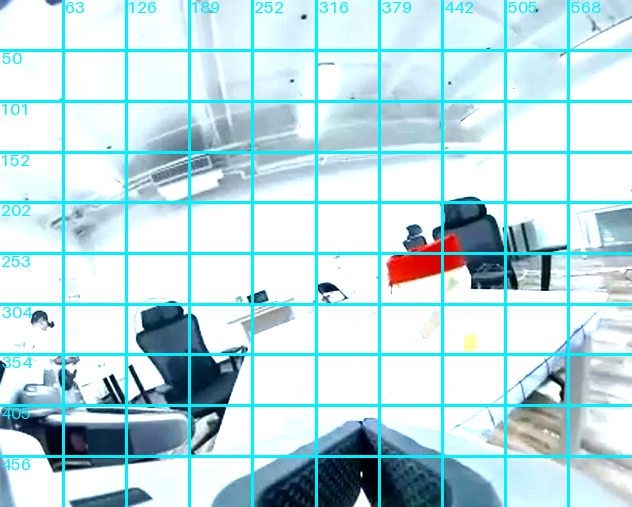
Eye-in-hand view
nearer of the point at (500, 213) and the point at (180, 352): the point at (180, 352)
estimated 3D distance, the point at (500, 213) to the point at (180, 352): 6.33 meters
